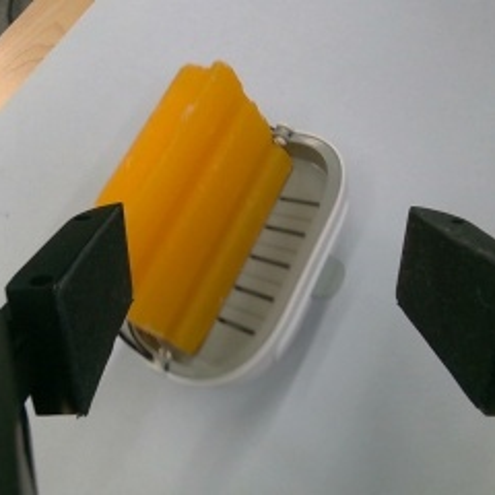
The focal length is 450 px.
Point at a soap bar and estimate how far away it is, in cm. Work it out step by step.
Location: (201, 176)
Opposite edges: (120, 165), (257, 236)
Apparent size = √((257 - 120)² + (236 - 165)²) = 154 px
True size ≈ 7.1 cm
Distance from the camera = focal length × true size / apparent size = 450 × 7.1 / 154 = 20.7 cm
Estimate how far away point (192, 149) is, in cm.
19.9
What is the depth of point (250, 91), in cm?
28.6
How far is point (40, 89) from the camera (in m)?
0.297
